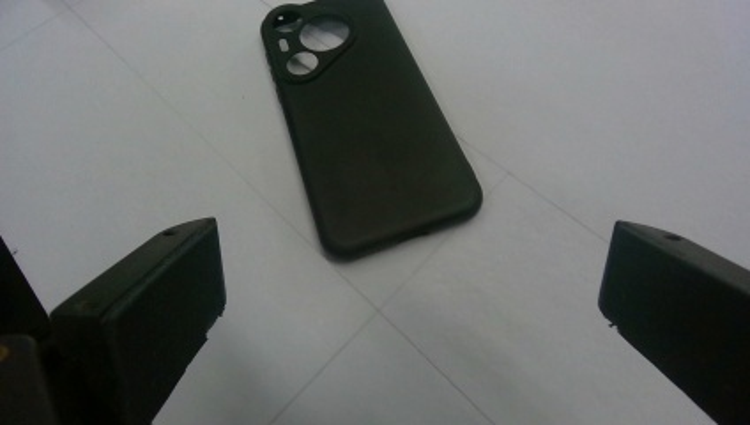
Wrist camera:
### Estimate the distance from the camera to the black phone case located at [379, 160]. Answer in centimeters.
18.9 centimetres

